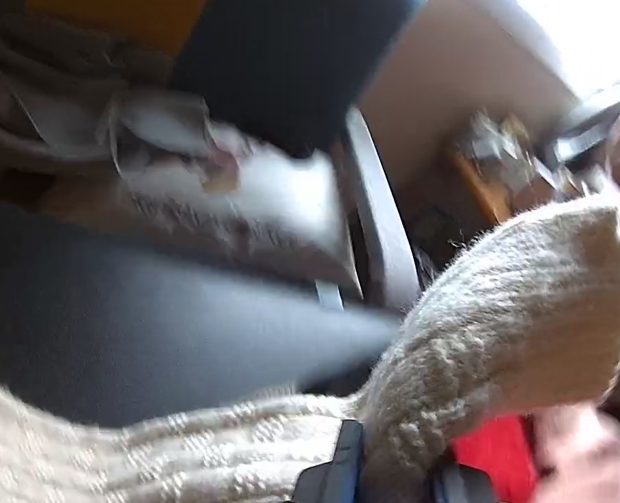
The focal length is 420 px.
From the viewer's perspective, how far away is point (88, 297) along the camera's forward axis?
323mm

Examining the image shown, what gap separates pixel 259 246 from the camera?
65.4cm

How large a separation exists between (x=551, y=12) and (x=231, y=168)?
109.6 cm

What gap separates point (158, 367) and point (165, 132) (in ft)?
1.40

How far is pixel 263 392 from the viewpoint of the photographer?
1.138ft

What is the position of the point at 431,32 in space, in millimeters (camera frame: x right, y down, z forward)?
(300, -624, 1031)

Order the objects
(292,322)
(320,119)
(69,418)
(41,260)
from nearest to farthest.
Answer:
(69,418) < (41,260) < (292,322) < (320,119)

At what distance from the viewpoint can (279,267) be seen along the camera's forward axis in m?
0.68

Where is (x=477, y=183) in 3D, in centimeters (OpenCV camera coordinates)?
(43.2, -19.1, 104.4)

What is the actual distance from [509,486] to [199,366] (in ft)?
0.85

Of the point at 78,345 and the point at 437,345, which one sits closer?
the point at 437,345

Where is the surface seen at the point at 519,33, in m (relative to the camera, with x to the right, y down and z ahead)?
(0.579, -0.689, 1.035)

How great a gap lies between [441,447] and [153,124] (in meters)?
0.65

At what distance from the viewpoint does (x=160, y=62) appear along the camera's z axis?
0.68 meters

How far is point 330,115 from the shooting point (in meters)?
0.85

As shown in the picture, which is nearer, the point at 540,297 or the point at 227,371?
the point at 540,297

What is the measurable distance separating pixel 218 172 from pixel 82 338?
0.40m

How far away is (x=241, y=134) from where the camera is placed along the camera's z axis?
0.75 metres

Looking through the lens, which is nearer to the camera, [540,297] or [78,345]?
[540,297]

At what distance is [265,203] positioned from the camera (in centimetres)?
67.0

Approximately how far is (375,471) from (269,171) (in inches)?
25.74

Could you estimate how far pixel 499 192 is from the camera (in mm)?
1063

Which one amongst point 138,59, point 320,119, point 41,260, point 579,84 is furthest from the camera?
point 579,84
